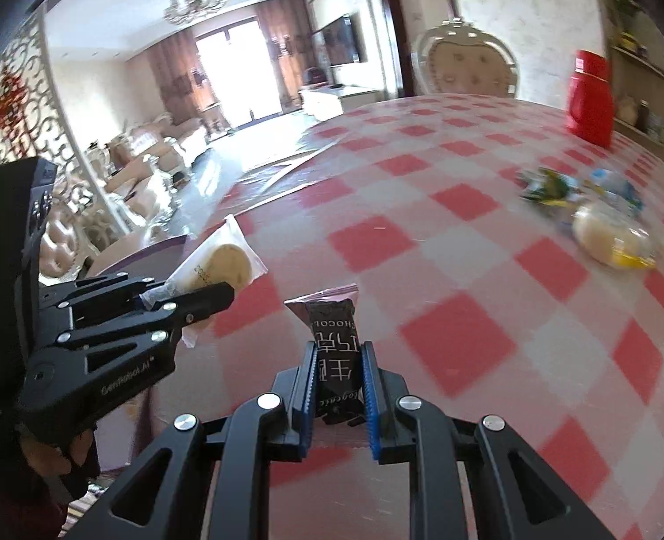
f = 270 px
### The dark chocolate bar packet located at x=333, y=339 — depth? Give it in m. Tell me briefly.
Roughly 0.12 m from the viewpoint.

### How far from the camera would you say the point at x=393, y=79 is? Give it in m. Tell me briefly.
2.19 m.

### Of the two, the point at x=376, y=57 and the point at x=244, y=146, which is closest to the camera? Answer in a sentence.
The point at x=376, y=57 is closer.

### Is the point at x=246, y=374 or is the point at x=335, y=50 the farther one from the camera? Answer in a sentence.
My answer is the point at x=335, y=50.

